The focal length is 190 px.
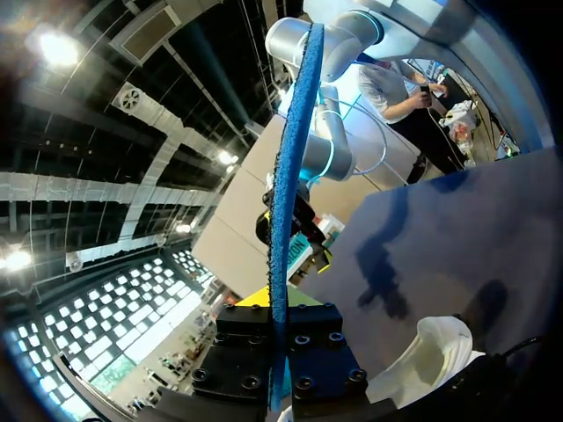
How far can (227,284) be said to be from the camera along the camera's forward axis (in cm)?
258.0

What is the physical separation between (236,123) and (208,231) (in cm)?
608.2

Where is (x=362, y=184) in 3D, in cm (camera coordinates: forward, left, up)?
(199.5, -96.4, 36.4)

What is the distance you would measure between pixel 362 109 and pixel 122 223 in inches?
297.56

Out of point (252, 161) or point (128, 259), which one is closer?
point (252, 161)

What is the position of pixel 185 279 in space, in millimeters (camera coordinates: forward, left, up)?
(7442, 4370, -2939)

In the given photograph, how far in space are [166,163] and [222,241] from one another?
476.4 cm

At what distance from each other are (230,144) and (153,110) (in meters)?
4.146

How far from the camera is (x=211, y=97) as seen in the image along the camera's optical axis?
510.3cm

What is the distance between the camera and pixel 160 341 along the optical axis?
4654 millimetres

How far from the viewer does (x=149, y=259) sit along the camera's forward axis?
275.66 inches

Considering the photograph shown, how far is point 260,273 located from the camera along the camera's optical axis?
244.3cm

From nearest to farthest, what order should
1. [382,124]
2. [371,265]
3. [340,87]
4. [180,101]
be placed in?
[371,265], [340,87], [382,124], [180,101]

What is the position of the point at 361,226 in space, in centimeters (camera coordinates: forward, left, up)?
(75.9, -35.4, -4.8)

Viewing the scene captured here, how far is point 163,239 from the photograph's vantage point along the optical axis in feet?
25.218

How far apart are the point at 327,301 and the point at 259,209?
1.822 m

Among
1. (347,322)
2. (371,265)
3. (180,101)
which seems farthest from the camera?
(180,101)

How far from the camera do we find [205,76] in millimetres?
4290

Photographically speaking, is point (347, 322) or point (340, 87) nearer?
point (347, 322)

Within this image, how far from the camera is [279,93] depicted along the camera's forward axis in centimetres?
733.6

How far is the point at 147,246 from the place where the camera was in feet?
23.220

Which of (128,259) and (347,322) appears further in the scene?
(128,259)

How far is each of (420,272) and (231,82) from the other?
22.914 ft
